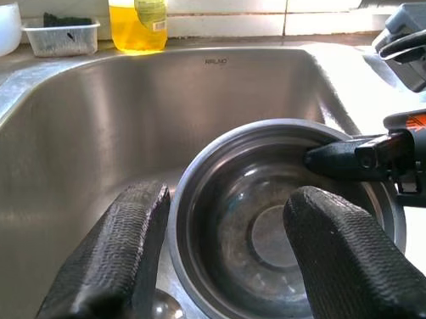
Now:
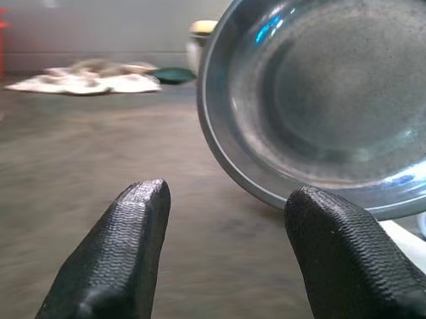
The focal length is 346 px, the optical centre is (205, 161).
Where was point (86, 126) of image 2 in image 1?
out of view
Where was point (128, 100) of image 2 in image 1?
out of view
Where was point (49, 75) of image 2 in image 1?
out of view
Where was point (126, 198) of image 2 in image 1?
on the gripper
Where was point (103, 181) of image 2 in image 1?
out of view
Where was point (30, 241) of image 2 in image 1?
out of view
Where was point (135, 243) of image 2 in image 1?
on the gripper
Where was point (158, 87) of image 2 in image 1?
out of view
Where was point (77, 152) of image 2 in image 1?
out of view
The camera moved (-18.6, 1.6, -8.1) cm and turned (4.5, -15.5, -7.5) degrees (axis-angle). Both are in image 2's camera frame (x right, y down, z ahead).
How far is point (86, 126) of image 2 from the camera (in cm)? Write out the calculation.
Match in image 1: out of view, so can't triangulate
Depth by eye: about 37.2 cm
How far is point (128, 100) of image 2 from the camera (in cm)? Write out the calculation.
Match in image 1: out of view, so can't triangulate
Depth by eye: about 46.8 cm
